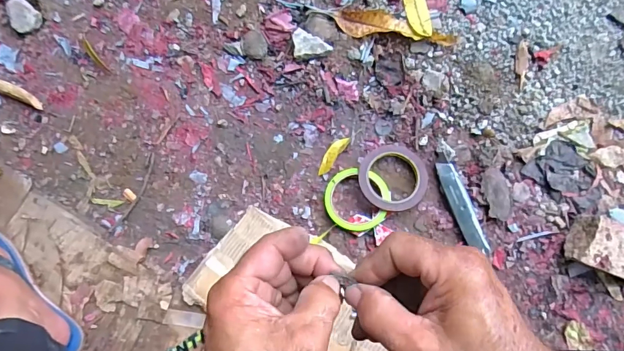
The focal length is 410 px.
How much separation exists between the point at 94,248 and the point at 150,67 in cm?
30.5

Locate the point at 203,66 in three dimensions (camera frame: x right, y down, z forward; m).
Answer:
(-0.181, -0.181, 0.683)

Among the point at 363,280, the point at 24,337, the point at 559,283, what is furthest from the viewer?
the point at 559,283

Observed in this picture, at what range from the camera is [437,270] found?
21.9 centimetres

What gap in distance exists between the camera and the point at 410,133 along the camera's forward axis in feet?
2.17

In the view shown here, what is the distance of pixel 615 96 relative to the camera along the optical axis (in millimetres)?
660

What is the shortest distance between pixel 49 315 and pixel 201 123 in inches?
13.81

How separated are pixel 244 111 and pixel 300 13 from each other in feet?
0.63

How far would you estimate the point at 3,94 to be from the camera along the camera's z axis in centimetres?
68.8

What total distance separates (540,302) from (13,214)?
816mm

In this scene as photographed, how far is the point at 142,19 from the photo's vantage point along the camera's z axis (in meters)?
0.71

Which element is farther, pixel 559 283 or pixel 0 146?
pixel 0 146

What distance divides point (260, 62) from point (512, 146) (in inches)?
16.90

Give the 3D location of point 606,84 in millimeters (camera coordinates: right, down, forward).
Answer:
(477, -146, 666)

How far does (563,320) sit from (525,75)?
1.258ft

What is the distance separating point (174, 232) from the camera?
0.64m

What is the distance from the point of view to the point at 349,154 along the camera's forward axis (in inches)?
26.01

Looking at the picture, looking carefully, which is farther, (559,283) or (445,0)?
(445,0)

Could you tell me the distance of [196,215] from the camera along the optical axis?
64.7 cm

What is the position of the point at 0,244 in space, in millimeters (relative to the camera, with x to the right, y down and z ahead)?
(-464, 103, 613)

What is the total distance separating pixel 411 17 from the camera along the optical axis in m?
0.69

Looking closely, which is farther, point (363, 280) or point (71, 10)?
point (71, 10)

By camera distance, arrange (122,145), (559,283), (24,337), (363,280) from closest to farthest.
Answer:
(363,280) → (24,337) → (559,283) → (122,145)
